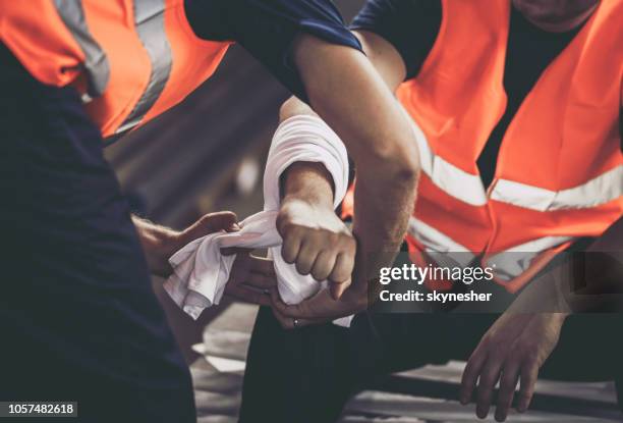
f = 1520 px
Q: Say the depth of the white fabric wrap. (Unit: m)
A: About 1.99m
Q: Farther one, the spot at pixel (55,47) or the spot at pixel (559,261)?
A: The spot at pixel (559,261)
Q: Please tell me the depth of the spot at pixel (543,320) as seen from the camera. (Unit: m)
A: About 2.17m
